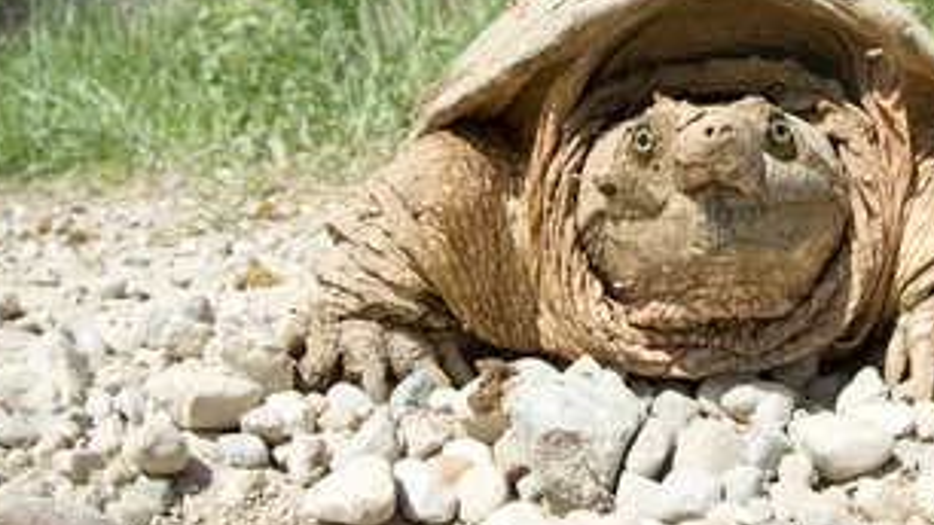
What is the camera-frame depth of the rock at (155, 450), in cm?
38.7
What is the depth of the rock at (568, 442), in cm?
39.0
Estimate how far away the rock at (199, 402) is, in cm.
42.7
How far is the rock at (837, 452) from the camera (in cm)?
39.9
